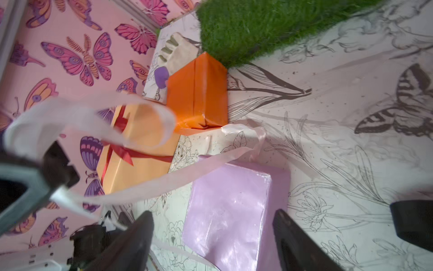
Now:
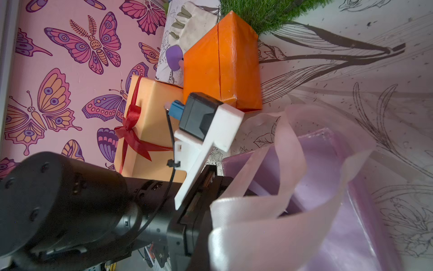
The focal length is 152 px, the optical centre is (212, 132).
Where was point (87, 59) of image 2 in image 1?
[78, 72]
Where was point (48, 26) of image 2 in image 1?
[44, 41]
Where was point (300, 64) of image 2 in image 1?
[254, 94]
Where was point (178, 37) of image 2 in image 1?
[166, 60]
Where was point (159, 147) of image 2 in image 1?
[141, 155]
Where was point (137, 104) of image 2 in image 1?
[124, 116]
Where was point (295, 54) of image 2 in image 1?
[251, 87]
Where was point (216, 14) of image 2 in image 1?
[198, 47]
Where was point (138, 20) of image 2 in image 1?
[131, 41]
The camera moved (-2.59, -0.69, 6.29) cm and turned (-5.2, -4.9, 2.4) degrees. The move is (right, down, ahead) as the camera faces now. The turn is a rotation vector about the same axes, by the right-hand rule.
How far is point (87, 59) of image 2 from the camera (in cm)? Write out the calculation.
Same point in image 1: (78, 72)
Lens distortion: small, but non-square pixels can throw off triangulation
Estimated depth ≈ 54.1 cm
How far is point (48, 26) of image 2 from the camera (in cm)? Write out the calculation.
Same point in image 1: (44, 41)
Lens distortion: small, but non-square pixels can throw off triangulation
Estimated depth ≈ 46.9 cm
